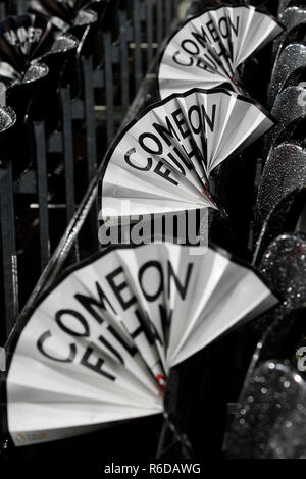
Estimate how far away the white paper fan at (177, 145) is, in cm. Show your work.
Edges: (102, 215), (272, 122)
Real size ≈ 39.7 cm
Size in pixels = √((272 - 102)² + (215 - 122)²) = 194 px
Focal length ≈ 840 px
Distance from the camera = focal length · real size / size in pixels = 840 · 39.7 / 194 = 171.9 cm
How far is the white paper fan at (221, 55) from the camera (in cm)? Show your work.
Edges: (161, 98), (281, 27)
Real size ≈ 39.1 cm
Size in pixels = √((281 - 161)² + (98 - 27)²) = 139 px
Distance from the camera = focal length · real size / size in pixels = 840 · 39.1 / 139 = 236.3 cm
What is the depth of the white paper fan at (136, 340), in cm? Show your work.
Edges: (17, 446), (221, 250)
Real size ≈ 41.5 cm
Size in pixels = √((221 - 17)² + (446 - 250)²) = 283 px
Distance from the camera = focal length · real size / size in pixels = 840 · 41.5 / 283 = 123.2 cm
